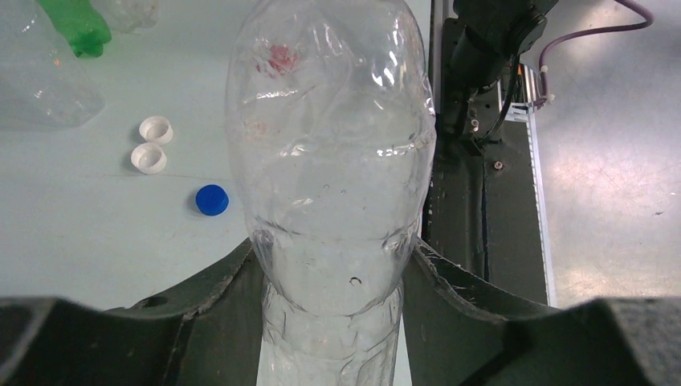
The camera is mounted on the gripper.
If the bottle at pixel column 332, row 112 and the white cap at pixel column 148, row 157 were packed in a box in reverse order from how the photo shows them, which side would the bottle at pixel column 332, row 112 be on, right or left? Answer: Left
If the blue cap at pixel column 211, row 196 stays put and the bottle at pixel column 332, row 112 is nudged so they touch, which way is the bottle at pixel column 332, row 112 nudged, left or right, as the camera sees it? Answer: Left
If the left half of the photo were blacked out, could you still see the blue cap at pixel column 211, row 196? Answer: No
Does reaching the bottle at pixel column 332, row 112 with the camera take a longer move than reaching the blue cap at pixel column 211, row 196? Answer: No
